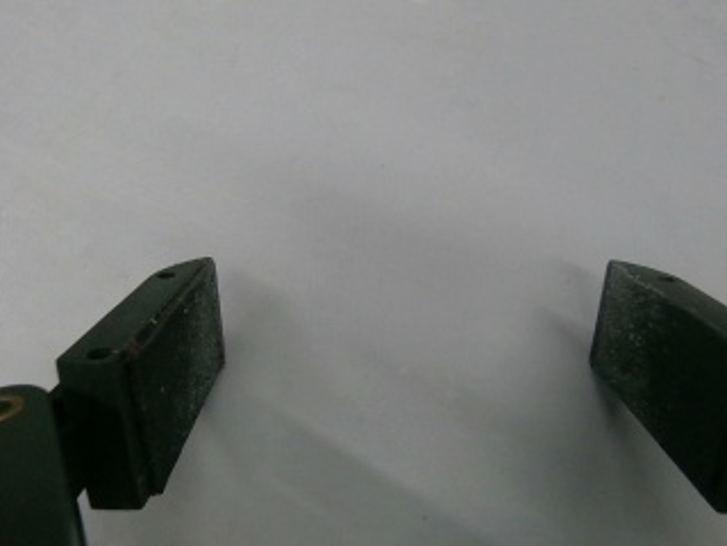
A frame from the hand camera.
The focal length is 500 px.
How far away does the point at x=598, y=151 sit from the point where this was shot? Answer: 5.1 in
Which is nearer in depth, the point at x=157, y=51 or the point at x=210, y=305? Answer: the point at x=210, y=305
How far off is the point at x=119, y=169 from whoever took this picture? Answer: 4.9 in
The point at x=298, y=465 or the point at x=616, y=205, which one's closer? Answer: the point at x=298, y=465
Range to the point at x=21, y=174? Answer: 4.8 in
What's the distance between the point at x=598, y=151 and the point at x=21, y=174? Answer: 5.8 in
